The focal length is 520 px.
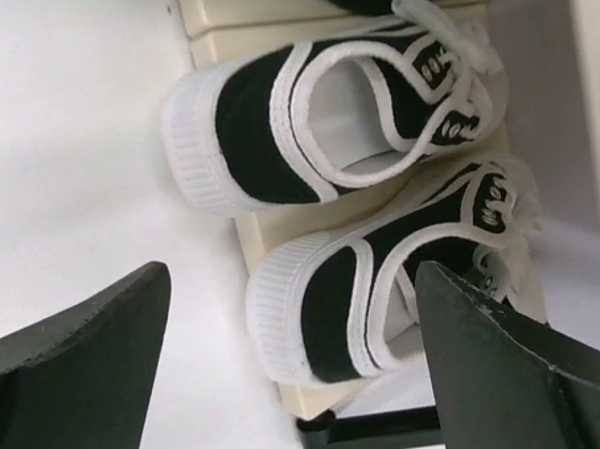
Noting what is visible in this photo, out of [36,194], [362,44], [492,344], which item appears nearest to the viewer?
[492,344]

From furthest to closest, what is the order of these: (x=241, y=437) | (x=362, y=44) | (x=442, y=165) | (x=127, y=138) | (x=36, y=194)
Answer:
1. (x=442, y=165)
2. (x=241, y=437)
3. (x=127, y=138)
4. (x=36, y=194)
5. (x=362, y=44)

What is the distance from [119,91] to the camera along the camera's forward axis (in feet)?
0.87

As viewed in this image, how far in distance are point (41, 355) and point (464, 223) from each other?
0.692 feet

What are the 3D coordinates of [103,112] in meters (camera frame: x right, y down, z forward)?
(-0.100, -0.057, 0.261)

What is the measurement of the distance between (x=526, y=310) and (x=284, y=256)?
15.1 centimetres

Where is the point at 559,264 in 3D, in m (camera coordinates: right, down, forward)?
(0.213, 0.033, 0.422)

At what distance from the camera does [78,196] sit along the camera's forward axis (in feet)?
0.84

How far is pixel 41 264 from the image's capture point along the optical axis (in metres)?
0.25

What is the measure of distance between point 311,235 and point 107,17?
156mm

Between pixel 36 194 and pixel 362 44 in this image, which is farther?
pixel 36 194

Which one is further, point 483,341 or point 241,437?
point 241,437

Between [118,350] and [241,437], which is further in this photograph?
[241,437]

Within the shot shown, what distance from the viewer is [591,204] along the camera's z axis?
38.8 cm

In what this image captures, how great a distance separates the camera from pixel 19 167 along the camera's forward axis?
9.51 inches

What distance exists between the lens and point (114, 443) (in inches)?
4.19

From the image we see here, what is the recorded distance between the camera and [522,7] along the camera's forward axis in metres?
0.38

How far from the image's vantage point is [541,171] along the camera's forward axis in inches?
16.04

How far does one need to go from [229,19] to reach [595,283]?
33.9 centimetres

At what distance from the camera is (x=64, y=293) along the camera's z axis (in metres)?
0.26

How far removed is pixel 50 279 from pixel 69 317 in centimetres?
17.0

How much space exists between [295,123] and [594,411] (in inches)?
5.98

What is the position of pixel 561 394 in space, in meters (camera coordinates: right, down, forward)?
(0.035, 0.023, 0.069)
